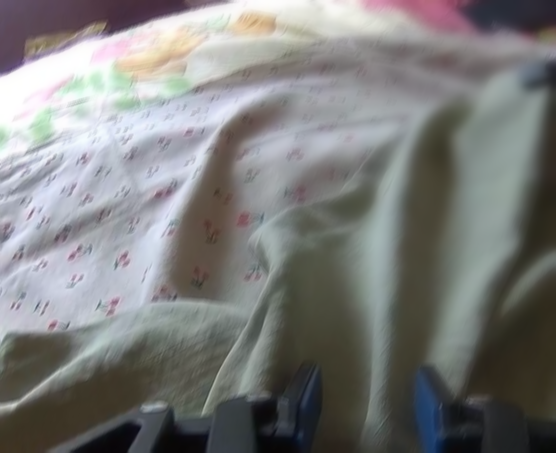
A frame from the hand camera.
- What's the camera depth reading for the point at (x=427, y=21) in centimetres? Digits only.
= 68.2
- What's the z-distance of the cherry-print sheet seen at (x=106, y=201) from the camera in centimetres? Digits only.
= 35.4
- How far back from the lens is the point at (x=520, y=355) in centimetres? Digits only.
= 17.3
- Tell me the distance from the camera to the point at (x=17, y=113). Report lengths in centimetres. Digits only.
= 60.5
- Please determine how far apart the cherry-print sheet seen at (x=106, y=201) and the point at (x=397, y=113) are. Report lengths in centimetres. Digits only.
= 26.5
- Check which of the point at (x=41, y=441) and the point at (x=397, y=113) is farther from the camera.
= point at (x=397, y=113)
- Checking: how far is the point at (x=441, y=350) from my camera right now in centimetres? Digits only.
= 16.5
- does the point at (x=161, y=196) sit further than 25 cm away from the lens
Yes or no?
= yes
